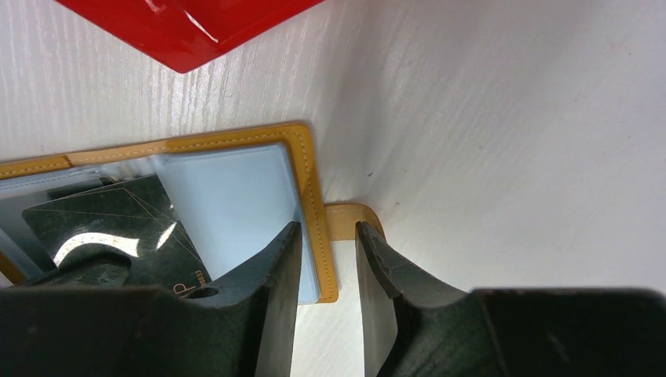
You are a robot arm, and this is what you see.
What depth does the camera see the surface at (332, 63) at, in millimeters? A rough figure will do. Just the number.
125
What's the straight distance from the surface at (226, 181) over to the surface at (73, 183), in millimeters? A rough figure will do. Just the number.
64
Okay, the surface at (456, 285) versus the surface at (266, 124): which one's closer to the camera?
surface at (266, 124)
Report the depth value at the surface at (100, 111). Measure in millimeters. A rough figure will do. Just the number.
132
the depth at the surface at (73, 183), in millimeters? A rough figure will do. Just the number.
144
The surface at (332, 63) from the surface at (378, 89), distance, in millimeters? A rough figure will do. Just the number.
20
